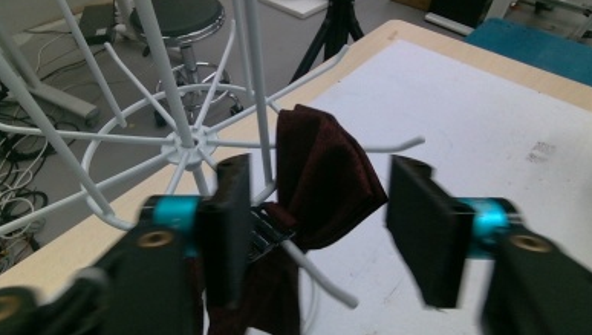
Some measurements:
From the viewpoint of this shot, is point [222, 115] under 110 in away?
Yes.
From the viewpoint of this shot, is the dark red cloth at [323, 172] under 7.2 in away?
Yes.
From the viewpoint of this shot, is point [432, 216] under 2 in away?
No.
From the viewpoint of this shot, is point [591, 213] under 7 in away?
No.
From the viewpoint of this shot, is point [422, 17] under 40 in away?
No.
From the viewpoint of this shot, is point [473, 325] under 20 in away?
Yes.
